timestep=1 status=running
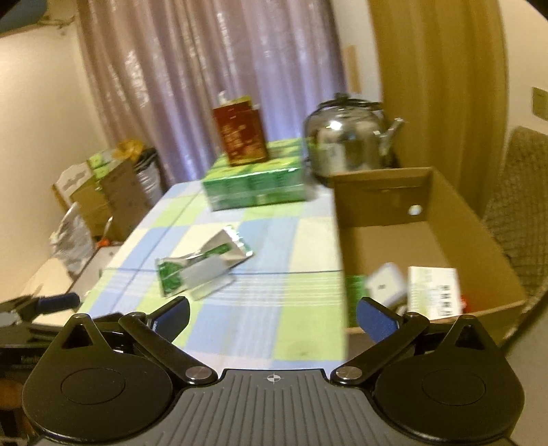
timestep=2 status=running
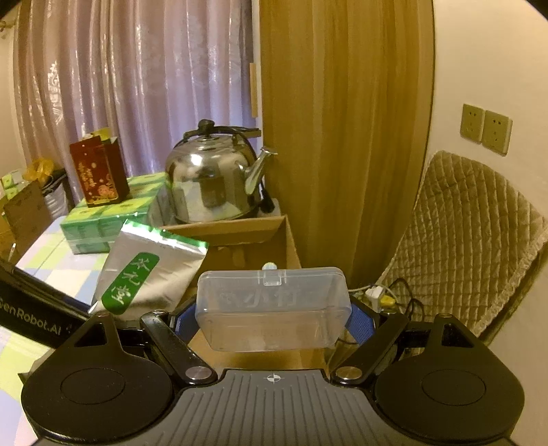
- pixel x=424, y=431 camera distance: 3.3 centimeters.
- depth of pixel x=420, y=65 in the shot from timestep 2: 51.1 centimeters.
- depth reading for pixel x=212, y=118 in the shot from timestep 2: 131.6 centimeters.
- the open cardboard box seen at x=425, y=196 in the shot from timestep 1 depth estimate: 44.8 centimeters.
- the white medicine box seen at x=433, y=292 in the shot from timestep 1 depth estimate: 28.1 centimeters.
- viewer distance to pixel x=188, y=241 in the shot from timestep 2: 20.0 centimeters.
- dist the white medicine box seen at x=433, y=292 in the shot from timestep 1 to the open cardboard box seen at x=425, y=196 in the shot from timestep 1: 24.8 centimeters.
